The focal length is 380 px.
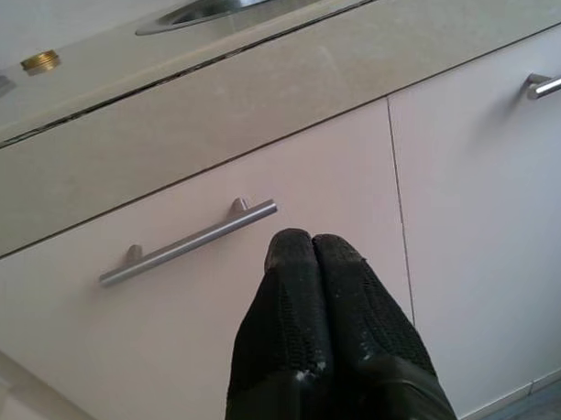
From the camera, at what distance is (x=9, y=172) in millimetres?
239

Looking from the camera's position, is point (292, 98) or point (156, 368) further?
point (156, 368)

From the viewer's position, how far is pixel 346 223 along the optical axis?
0.356m

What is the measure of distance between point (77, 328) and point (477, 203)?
41.5cm

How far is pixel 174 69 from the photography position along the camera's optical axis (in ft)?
0.783

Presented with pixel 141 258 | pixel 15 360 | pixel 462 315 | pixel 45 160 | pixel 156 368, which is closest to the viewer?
pixel 45 160

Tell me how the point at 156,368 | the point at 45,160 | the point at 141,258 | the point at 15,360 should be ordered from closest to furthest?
the point at 45,160 < the point at 141,258 < the point at 15,360 < the point at 156,368

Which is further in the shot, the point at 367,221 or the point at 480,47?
the point at 367,221

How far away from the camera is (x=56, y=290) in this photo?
0.296 meters

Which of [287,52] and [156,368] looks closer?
[287,52]

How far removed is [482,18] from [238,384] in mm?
330

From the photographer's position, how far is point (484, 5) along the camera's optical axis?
0.278m

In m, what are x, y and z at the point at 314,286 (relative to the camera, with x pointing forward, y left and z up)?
(0.070, -0.007, -0.015)

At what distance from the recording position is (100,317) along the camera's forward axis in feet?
1.053

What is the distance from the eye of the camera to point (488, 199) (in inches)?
15.81

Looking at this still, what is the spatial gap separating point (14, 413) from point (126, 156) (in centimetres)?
28.5

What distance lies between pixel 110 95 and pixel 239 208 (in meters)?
0.124

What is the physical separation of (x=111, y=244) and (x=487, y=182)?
37.0cm

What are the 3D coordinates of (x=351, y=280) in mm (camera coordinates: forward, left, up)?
(70, -14, -13)

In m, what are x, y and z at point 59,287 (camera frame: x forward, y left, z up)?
(0.296, 0.177, -0.062)

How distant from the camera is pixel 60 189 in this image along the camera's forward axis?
0.835 ft

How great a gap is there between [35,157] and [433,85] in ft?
0.996

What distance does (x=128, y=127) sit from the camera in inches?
9.67
